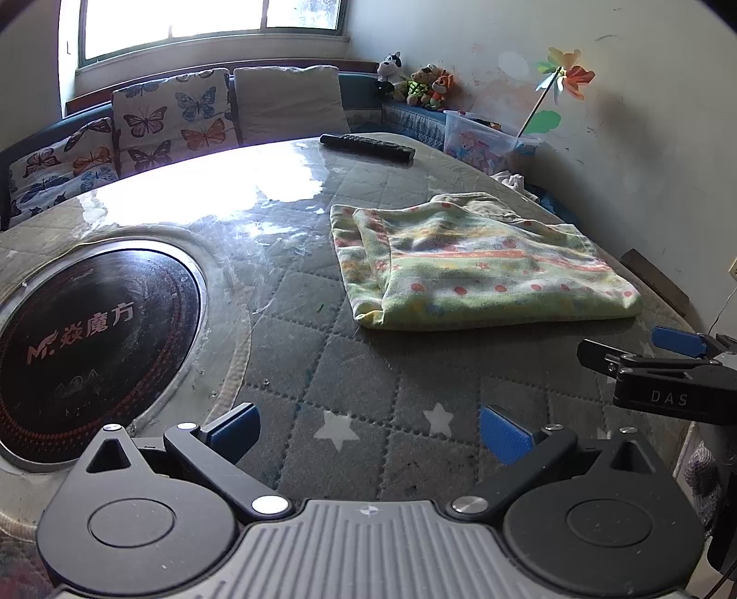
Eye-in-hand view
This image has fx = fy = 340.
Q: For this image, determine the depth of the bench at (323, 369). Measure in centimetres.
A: Depth: 21.1 centimetres.
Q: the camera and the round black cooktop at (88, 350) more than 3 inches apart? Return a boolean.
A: true
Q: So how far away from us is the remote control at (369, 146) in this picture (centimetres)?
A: I'd estimate 52.7 centimetres.
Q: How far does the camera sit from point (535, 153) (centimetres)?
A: Estimated at 132.6 centimetres.
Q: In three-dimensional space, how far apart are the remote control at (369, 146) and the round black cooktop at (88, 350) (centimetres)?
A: Roughly 51.0 centimetres.
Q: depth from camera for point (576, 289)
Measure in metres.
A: The depth is 0.270 metres.
